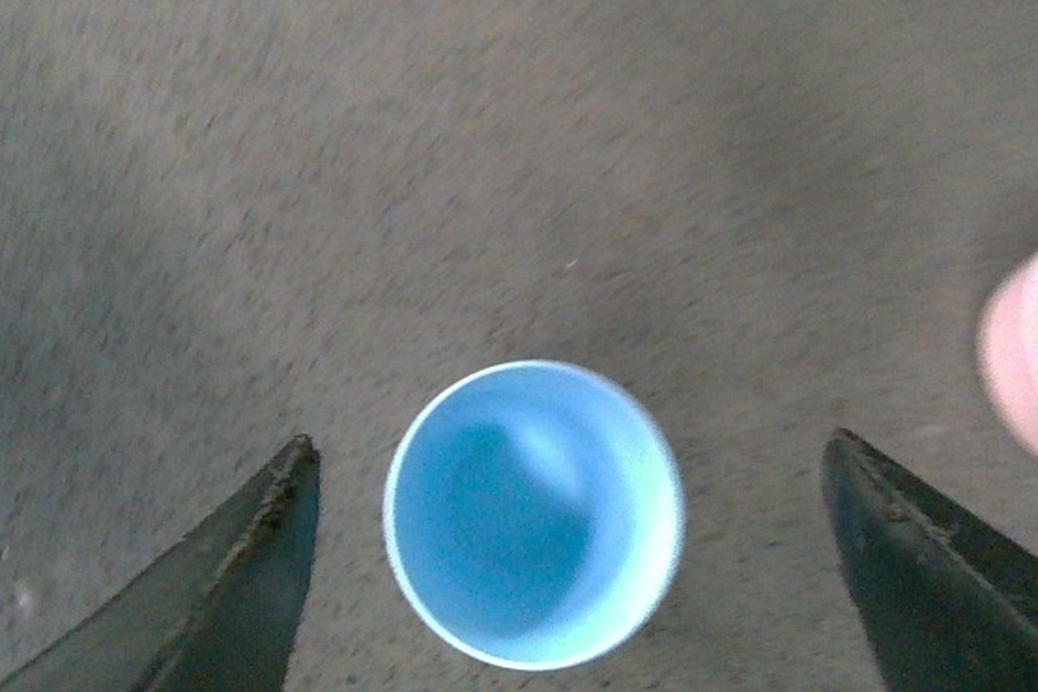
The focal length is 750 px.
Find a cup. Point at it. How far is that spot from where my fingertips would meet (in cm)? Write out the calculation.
Where the fingertips would meet: pixel (565, 453), depth ≈ 10.0 cm
Cup: pixel (533, 509), depth ≈ 25.7 cm
Ahead = object depth − fingertip depth = 25.7 − 10.0 = 15.7 cm
Right of the fingertips ≈ 0.1 cm
Down from the fingertips ≈ 5.5 cm
Total distance = √(ahead² + right² + down²) = √(15.7² + 0.1² + 5.5²) = 16.6 cm
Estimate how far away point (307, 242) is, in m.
0.299
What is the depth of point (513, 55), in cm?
33.2
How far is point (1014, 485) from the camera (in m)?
0.298
